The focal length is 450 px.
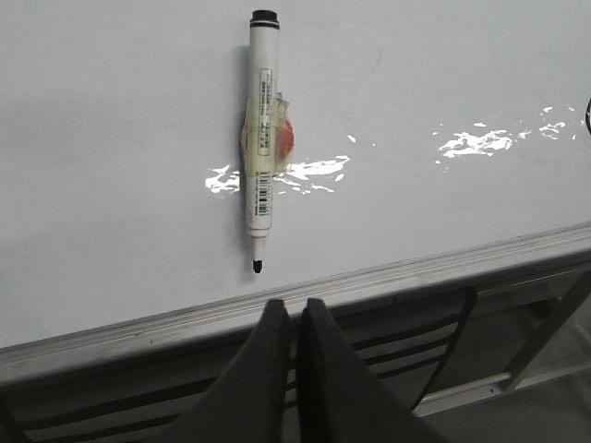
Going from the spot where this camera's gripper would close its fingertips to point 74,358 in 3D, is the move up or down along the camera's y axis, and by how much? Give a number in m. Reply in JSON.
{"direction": "down", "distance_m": 0.049}

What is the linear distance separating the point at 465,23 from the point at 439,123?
62 millimetres

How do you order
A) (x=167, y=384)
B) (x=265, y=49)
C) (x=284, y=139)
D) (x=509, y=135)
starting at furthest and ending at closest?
1. (x=167, y=384)
2. (x=509, y=135)
3. (x=284, y=139)
4. (x=265, y=49)

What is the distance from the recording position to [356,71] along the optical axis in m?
0.267

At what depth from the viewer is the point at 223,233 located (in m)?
0.260

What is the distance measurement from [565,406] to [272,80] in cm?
120.1

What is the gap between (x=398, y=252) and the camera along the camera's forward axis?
0.289 meters

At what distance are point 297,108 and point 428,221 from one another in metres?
0.110

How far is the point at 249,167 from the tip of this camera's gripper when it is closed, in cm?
13.5

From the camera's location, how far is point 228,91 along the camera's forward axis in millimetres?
251

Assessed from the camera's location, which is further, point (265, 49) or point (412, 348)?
point (412, 348)

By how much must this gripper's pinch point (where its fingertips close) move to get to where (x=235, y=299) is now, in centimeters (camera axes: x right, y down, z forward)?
(-3.5, 2.3, 15.0)

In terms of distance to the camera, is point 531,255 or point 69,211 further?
point 531,255

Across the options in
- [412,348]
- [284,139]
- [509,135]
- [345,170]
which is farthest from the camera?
[412,348]

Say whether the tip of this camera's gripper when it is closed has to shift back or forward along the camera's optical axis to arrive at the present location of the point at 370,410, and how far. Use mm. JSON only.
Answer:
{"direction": "back", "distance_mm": 47}

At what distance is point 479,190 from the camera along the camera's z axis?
0.297 m

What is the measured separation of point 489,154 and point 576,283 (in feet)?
0.916

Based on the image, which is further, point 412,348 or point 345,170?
point 412,348

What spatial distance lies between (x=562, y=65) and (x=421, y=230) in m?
0.143

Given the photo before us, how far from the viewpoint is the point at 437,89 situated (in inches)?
11.06

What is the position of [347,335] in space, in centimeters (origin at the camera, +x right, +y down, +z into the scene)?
(4.5, 11.5, 39.7)

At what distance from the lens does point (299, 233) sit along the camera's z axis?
0.271m

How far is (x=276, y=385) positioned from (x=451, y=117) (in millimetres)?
247

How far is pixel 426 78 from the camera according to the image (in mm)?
278

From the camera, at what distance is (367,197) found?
27.9 cm

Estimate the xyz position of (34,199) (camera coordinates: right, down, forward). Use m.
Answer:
(-0.134, -0.002, 0.235)

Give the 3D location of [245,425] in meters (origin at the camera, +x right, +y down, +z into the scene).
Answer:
(-0.007, 0.031, 0.065)
